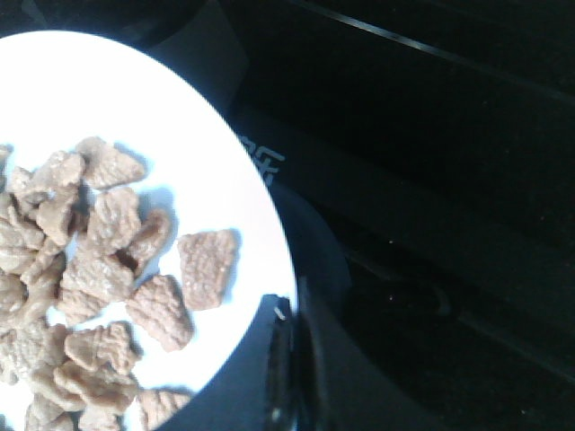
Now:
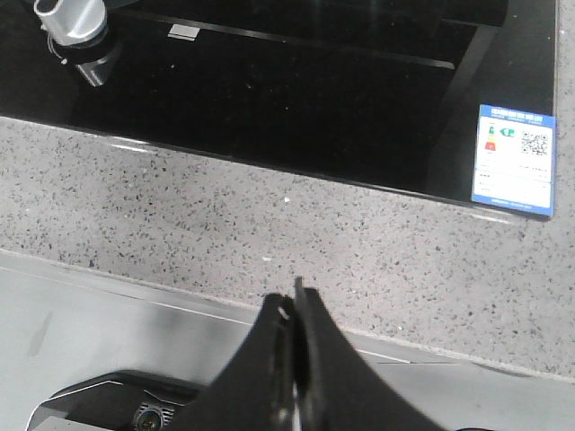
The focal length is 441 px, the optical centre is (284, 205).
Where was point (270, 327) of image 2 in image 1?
on the gripper
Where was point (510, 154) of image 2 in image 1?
out of view
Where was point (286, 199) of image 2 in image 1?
out of view
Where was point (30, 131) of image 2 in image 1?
out of view
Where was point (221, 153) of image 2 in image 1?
out of view
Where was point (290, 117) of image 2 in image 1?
out of view
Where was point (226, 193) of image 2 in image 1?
out of view
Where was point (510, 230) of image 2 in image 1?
out of view
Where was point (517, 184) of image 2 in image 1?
out of view
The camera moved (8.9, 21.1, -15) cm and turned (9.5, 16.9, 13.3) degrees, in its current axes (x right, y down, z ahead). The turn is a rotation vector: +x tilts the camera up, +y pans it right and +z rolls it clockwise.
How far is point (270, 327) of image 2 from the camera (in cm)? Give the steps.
Match in image 1: it moves with the camera, so can't triangulate
Estimated depth ≈ 9.3 cm
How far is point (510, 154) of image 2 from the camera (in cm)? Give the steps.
Match in image 1: out of view, so can't triangulate
Estimated depth ≈ 26.8 cm
